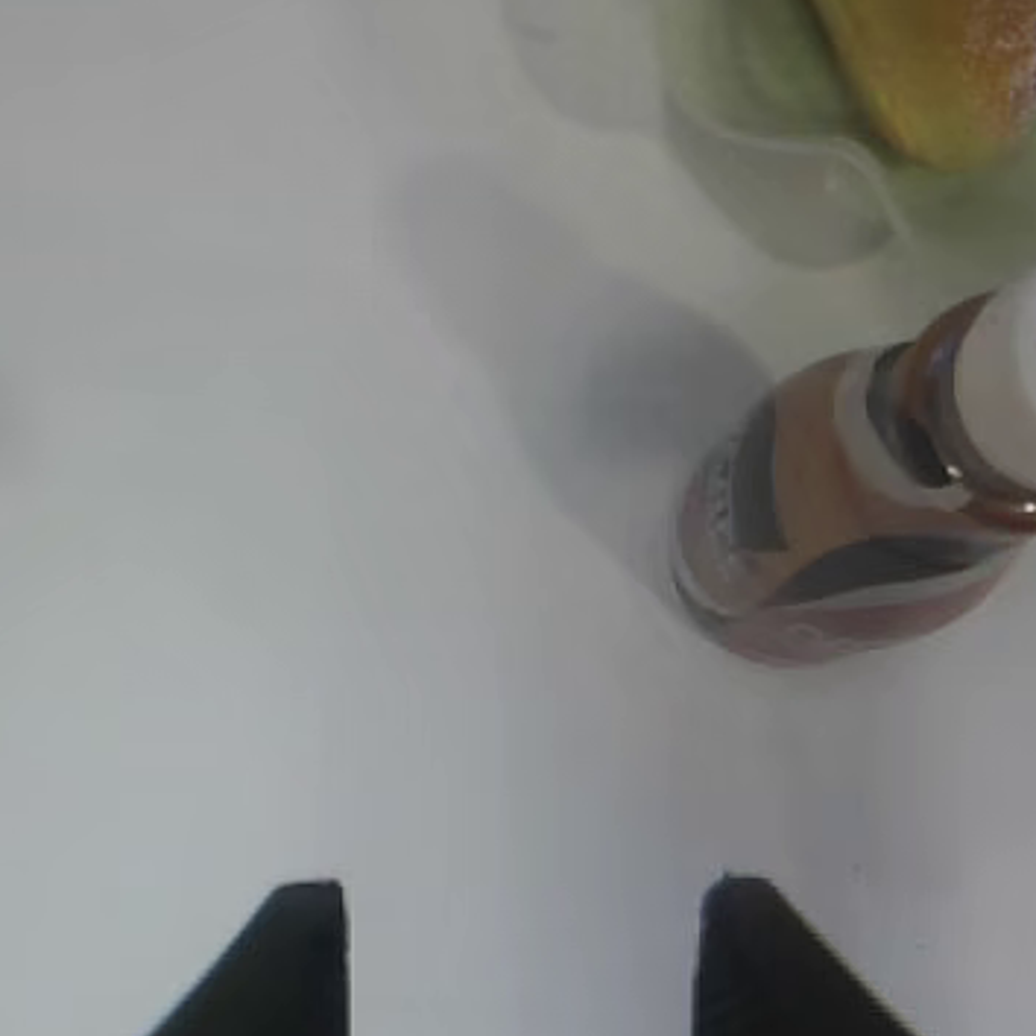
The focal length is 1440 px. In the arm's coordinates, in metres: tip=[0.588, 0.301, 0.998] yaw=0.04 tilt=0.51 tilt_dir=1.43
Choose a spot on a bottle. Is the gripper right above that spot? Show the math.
Bottle: at (882, 490)
Going straight down, the gripper lands at: (411, 863)
Error right in the image ≈ 0.072 m
Error up in the image ≈ 0.067 m
Image right, in the arm's axes = (cos(yaw), sin(yaw)) = (cos(0.04), sin(0.04)) = (0.999, 0.040)
Image up, in the arm's axes = (-sin(yaw), cos(yaw)) = (-0.040, 0.999)
Move = error right * image right + error up * image up = 0.072 * (0.999, 0.040) + 0.067 * (-0.040, 0.999) = (0.069, 0.070) m
Target = tip + move = (0.588, 0.301) + (0.069, 0.070) = (0.657, 0.371) m
Length of the move = sqrt(0.069^2 + 0.070^2) = 0.098 m
Lined up (within 0.02 m)? 0.098 >= 0.02, so no
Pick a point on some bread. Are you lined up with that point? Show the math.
Bread: at (952, 39)
Going straight down, the gripper lands at: (411, 863)
Error right in the image ≈ 0.114 m
Error up in the image ≈ 0.184 m
Image right, in the arm's axes = (cos(yaw), sin(yaw)) = (cos(0.04), sin(0.04)) = (0.999, 0.040)
Image up, in the arm's axes = (-sin(yaw), cos(yaw)) = (-0.040, 0.999)
Move = error right * image right + error up * image up = 0.114 * (0.999, 0.040) + 0.184 * (-0.040, 0.999) = (0.107, 0.188) m
Target = tip + move = (0.588, 0.301) + (0.107, 0.188) = (0.695, 0.489) m
Length of the move = sqrt(0.107^2 + 0.188^2) = 0.216 m
Lined up (within 0.02 m)? 0.216 >= 0.02, so no
